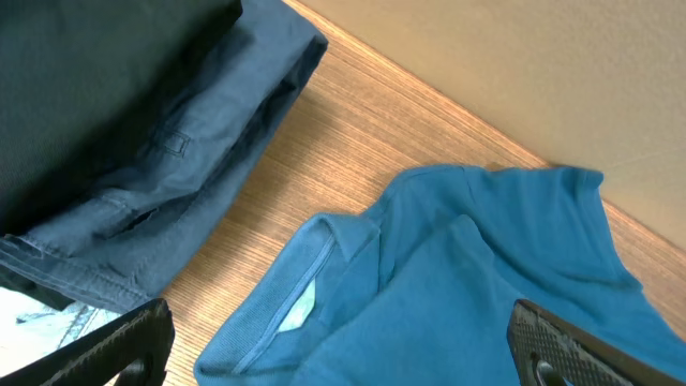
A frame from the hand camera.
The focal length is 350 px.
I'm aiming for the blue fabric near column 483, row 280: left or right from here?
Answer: right
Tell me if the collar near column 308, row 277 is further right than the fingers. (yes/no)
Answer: no
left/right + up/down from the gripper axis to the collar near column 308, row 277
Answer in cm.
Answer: left: 2.9 and down: 12.1
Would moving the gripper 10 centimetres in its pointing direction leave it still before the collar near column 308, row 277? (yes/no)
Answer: yes
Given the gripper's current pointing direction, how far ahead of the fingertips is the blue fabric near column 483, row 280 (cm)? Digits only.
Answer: 20.4
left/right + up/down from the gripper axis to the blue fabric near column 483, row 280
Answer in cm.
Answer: right: 14.2 and down: 15.9
